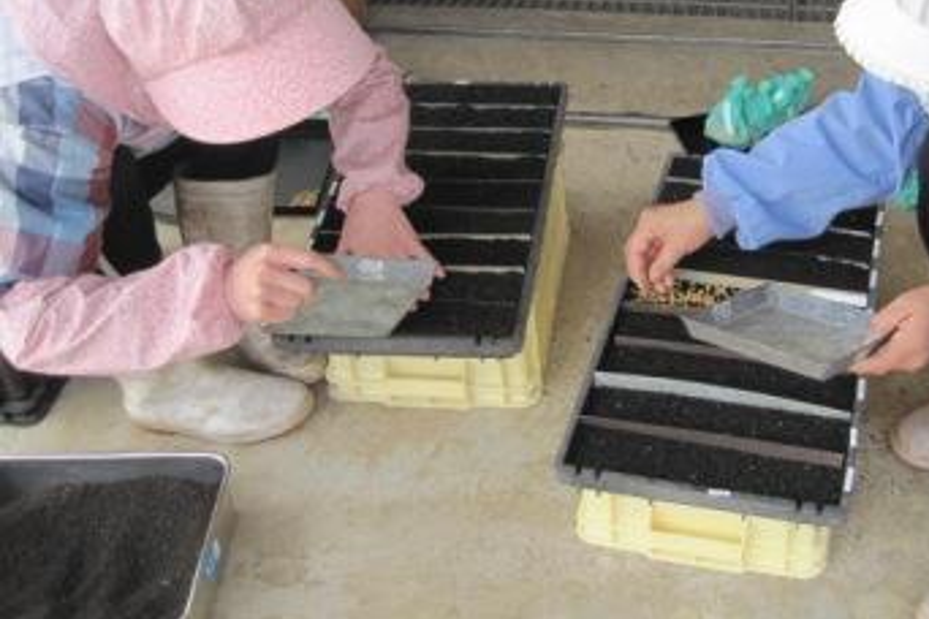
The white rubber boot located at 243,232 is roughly 0.11 meters across.
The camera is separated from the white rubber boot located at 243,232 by 2.52 meters.
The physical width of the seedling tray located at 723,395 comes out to 0.35 meters.
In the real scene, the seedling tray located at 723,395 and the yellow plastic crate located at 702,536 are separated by 0.16 meters, point to point.
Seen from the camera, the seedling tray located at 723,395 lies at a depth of 2.20 meters.
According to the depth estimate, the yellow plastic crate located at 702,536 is 2.17 meters from the camera.
